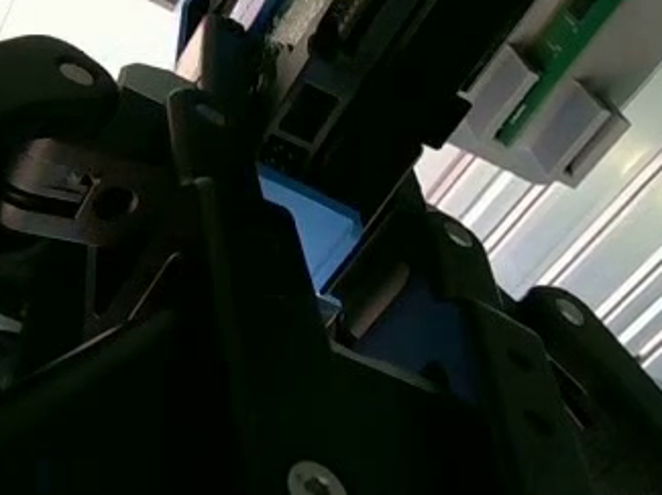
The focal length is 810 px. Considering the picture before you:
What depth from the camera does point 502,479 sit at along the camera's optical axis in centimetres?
8.3

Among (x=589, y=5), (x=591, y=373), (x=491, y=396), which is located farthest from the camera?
(x=589, y=5)

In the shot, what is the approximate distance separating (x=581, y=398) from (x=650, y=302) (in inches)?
13.23

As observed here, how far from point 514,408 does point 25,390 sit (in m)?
0.051

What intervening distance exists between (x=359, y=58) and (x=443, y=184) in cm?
24.8

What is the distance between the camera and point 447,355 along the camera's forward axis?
0.348 feet

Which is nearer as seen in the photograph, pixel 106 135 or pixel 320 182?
pixel 106 135

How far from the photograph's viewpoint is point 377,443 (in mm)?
82

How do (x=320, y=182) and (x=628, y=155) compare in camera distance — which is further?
(x=628, y=155)

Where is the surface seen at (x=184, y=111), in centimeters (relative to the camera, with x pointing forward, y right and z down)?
(11.3, -2.1, -2.0)

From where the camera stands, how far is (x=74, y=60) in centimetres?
10.8

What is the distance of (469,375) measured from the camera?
0.324 ft

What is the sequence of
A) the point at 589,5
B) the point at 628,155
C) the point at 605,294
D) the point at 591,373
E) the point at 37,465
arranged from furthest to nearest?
the point at 605,294 → the point at 628,155 → the point at 589,5 → the point at 591,373 → the point at 37,465

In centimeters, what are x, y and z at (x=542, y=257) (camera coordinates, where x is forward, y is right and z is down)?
(40.3, 10.0, 0.4)

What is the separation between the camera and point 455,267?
0.119 meters

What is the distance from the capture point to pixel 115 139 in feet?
0.355

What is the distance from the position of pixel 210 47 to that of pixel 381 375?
8.4cm

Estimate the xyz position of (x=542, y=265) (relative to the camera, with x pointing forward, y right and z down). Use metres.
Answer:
(0.406, 0.101, 0.008)

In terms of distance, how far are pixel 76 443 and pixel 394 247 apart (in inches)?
2.89

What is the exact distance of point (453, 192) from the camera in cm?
37.4

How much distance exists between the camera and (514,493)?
0.267 feet

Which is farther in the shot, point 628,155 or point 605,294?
point 605,294
